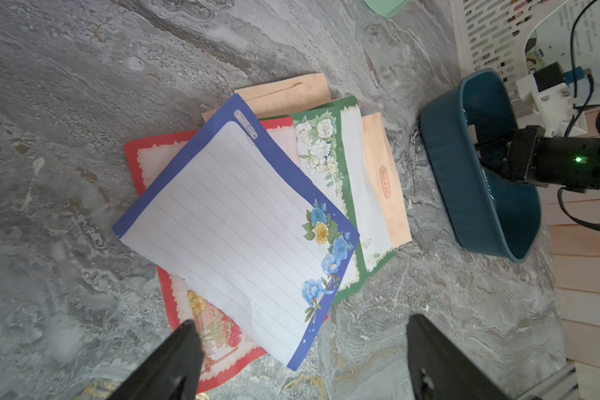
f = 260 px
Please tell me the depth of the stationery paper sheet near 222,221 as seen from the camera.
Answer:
It's 19.2cm away.
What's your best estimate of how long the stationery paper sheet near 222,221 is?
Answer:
Somewhere around 17.0cm.
